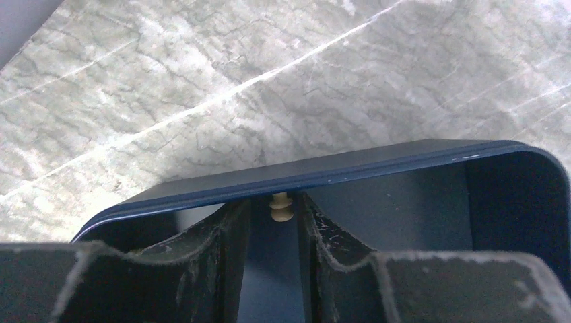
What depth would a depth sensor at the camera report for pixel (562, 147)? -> 171 millimetres
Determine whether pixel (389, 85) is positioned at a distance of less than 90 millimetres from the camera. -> nope
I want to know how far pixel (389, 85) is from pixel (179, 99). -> 112 millimetres
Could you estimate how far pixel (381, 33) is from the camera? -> 156 millimetres
